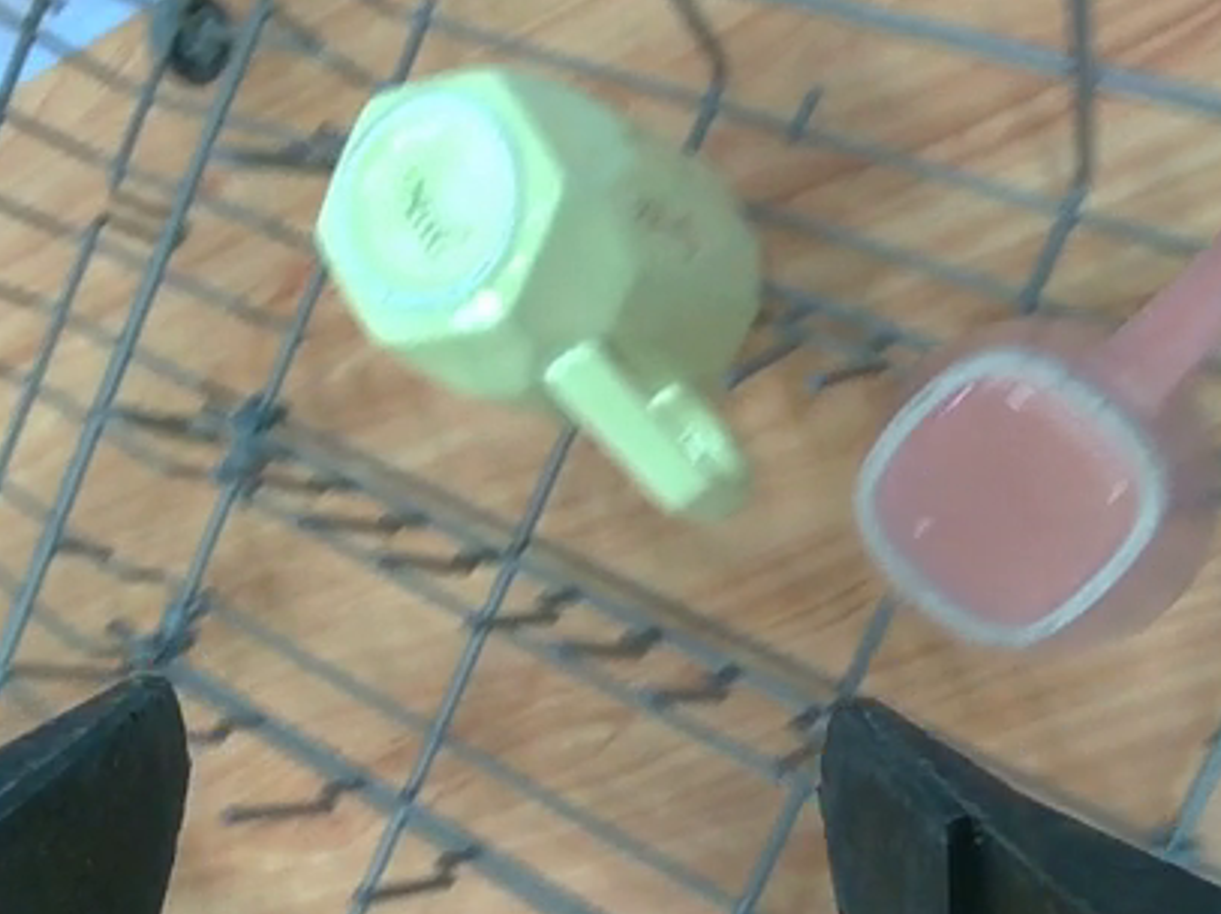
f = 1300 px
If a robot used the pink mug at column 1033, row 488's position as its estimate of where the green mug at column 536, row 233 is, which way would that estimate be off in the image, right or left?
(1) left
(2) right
(2) right
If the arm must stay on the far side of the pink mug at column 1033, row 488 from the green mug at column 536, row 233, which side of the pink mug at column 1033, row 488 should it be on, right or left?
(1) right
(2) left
(1) right
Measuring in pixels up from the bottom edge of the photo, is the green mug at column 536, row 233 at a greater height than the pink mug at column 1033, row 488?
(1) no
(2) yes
(2) yes
